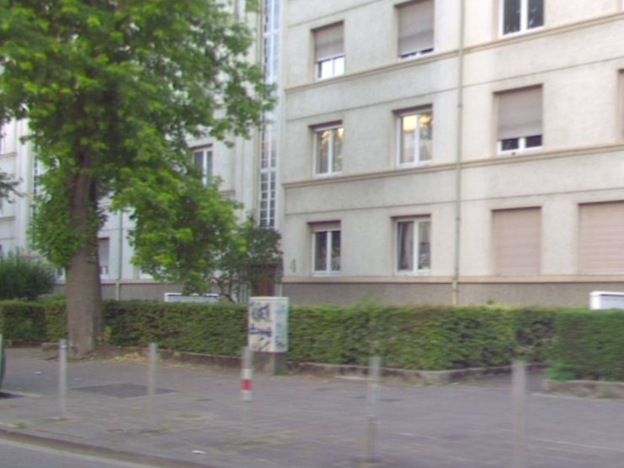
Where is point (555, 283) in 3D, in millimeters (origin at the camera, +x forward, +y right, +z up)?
(19592, 5837, -1131)

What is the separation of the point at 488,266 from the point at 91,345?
9.52 metres

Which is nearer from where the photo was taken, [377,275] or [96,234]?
[96,234]

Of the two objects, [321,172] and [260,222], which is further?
[321,172]

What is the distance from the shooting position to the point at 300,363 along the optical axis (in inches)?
609

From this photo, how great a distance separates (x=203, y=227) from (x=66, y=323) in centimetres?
476

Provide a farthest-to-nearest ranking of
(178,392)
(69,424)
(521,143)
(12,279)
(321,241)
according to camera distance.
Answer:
1. (12,279)
2. (321,241)
3. (521,143)
4. (178,392)
5. (69,424)

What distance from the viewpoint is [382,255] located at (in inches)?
957

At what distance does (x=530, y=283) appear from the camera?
2011 cm

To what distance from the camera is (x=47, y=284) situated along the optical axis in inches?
1350

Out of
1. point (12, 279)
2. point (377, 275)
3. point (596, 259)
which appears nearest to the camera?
point (596, 259)

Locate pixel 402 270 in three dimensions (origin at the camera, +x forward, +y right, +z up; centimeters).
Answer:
(2410, 263, -101)

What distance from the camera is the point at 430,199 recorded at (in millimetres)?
23019

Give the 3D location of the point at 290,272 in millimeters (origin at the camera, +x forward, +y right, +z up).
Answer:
(27482, -611, -1200)

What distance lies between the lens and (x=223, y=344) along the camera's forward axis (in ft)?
57.3

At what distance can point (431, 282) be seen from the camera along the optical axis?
74.4 ft

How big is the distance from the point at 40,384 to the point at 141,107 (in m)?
5.52

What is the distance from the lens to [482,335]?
44.9 ft

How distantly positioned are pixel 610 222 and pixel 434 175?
220 inches

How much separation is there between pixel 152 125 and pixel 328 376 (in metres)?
8.10

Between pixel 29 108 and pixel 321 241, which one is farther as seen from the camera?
pixel 321 241

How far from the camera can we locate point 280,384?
1424cm

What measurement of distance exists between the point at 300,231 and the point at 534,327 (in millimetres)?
13271
